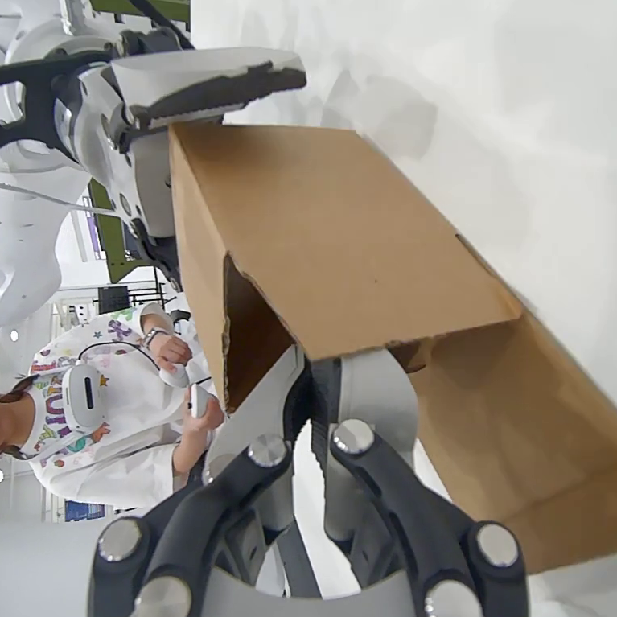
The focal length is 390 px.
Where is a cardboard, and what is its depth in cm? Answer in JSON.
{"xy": [306, 236], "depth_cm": 11.7}
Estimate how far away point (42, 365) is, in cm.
89.3
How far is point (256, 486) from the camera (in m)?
0.08
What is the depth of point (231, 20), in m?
0.31
